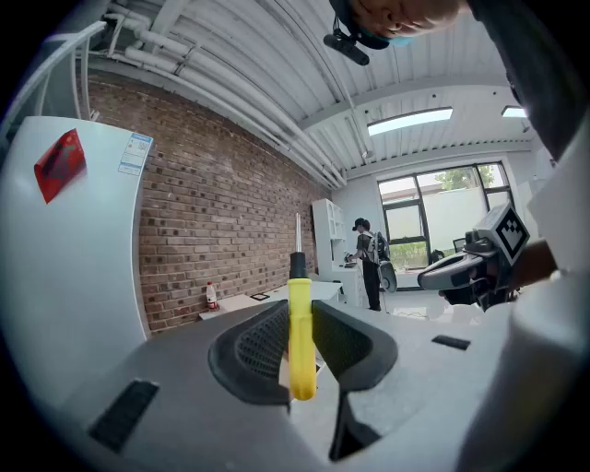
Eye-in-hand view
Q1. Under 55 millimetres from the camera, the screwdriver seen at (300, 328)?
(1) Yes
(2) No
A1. (2)

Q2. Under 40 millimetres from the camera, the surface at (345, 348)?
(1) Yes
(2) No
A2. (2)

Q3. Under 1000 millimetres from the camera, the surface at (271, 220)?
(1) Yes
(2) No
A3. (2)

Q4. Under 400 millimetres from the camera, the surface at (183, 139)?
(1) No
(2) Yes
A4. (1)

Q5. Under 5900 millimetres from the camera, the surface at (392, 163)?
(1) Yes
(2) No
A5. (1)

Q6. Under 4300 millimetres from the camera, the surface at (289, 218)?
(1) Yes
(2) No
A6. (1)

